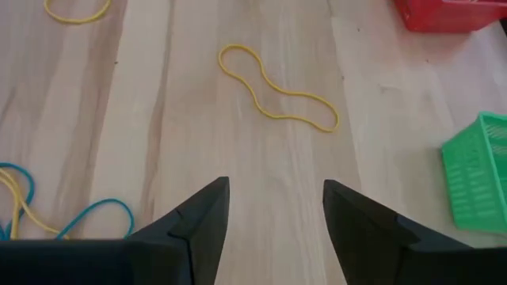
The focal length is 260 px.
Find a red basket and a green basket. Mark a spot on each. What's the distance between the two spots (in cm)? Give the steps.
Red basket: pixel (433, 16), depth ≈ 31.9 cm
Green basket: pixel (474, 153), depth ≈ 23.7 cm
Offset in the image plane ≈ 17.0 cm
Depth offset = 31.9 - 23.7 = 8.2 cm
Distance = √(offset in the image plane² + depth offset²) = √(17.0² + 8.2²) = 18.9 cm
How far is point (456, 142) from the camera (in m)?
0.261
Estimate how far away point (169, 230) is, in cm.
6.2
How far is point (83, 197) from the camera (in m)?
0.192
